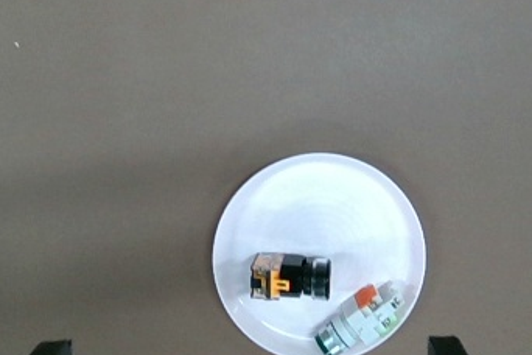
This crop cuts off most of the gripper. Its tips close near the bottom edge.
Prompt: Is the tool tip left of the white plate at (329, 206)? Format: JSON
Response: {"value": true}

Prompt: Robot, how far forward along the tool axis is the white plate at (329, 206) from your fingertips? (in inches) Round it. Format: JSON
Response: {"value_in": 14}

